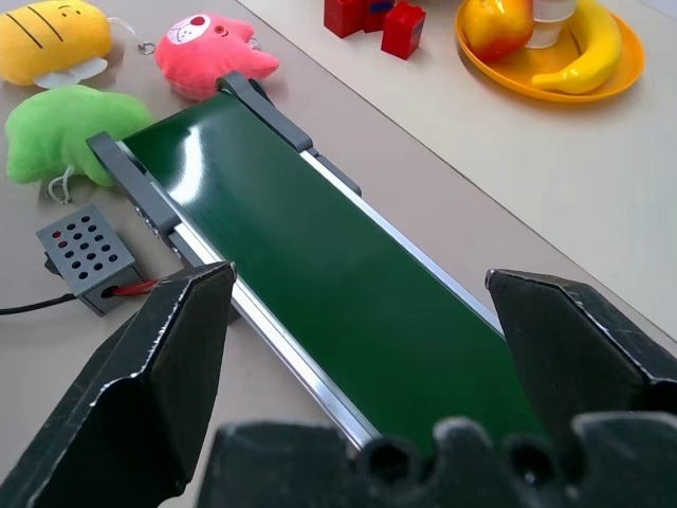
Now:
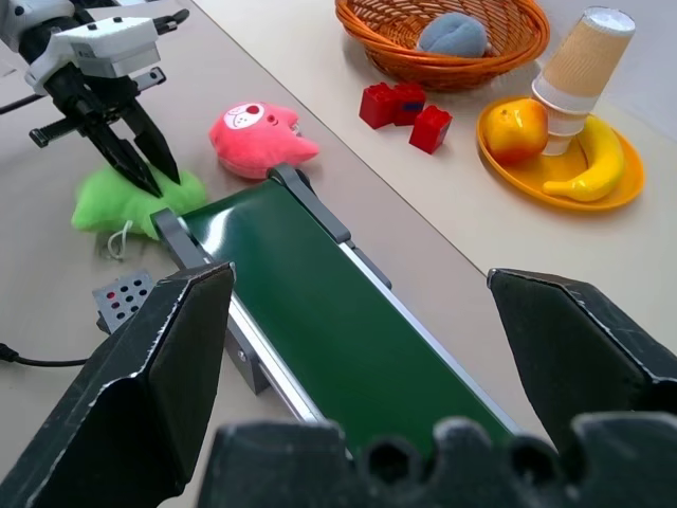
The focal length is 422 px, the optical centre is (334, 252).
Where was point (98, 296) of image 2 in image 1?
[43, 237]
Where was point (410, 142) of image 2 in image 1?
[382, 48]
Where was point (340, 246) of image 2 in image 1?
[302, 155]
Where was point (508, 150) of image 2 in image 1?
[490, 43]
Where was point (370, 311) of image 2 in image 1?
[338, 220]
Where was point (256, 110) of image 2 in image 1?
[201, 21]
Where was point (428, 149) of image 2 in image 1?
[403, 55]
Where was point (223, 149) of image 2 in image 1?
[169, 69]
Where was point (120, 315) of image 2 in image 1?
[68, 254]
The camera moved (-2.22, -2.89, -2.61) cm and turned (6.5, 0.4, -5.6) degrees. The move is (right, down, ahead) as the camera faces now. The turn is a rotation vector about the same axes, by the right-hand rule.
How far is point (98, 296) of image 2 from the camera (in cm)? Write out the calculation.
Match in image 1: (43, 237)
Lens distortion: small
With the camera's turn undone = (43, 237) rotated by (-6.5, -0.4, 5.6) degrees = (40, 256)
Disparity in x = 40 - 98 = -58 px
Pixels from centre = 40 - 334 = -294 px
Depth = (focal length · move right - pixels from centre · move ahead) / disparity = (422 · (-2.22) - (-294) · (-2.61)) / (-58) = (-936.84 - 767.34) / (-58) = -1704.18 / (-58) = 29.4 cm
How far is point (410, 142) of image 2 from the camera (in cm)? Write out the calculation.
Match in image 1: (382, 48)
Lens distortion: small
With the camera's turn undone = (382, 48) rotated by (-6.5, -0.4, 5.6) degrees = (393, 109)
Disparity in y = 109 - 142 = -33 px
Pixels from centre = 109 - 252 = -143 px
Depth = (focal length · move down - pixels from centre · move ahead) / disparity = (422 · (-2.89) - (-143) · (-2.61)) / (-33) = (-1219.58 - 373.23) / (-33) = -1592.81 / (-33) = 48.3 cm
